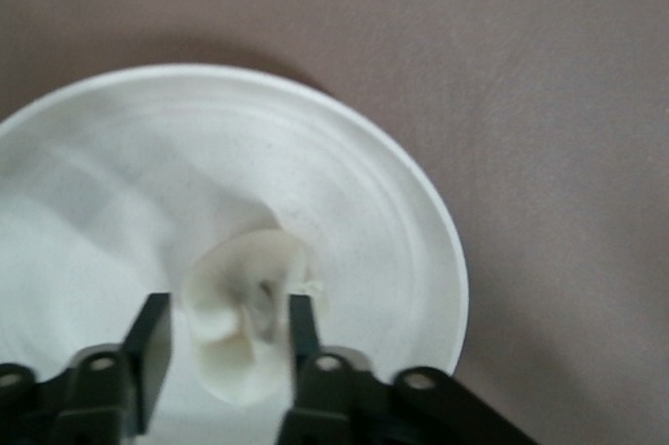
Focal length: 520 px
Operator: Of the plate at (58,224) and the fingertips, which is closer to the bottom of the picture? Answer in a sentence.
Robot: The fingertips are nearer the bottom of the picture than the plate at (58,224).
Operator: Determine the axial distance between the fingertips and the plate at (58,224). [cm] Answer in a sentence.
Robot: Along the gripper's pointing direction, the plate at (58,224) lies ahead of the fingertips by 2.5 cm.
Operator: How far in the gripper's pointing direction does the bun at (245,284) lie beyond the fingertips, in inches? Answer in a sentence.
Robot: Depth-wise, along the approach, the bun at (245,284) lies in front of the fingers by 0.5 in.
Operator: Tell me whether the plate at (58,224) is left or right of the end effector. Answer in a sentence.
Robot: Horizontally, the plate at (58,224) is offset from the gripper to the left.
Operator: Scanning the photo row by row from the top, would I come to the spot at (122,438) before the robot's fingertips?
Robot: No.
